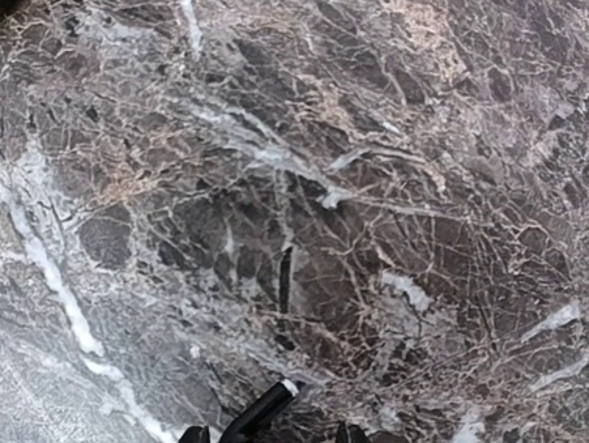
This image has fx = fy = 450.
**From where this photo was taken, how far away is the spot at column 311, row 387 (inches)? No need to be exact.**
4 in.

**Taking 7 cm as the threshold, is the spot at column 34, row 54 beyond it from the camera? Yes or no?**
Yes.

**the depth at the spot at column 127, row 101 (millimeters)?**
116 mm.

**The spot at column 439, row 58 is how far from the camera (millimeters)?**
121 mm.

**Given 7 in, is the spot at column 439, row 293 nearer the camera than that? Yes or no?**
Yes.

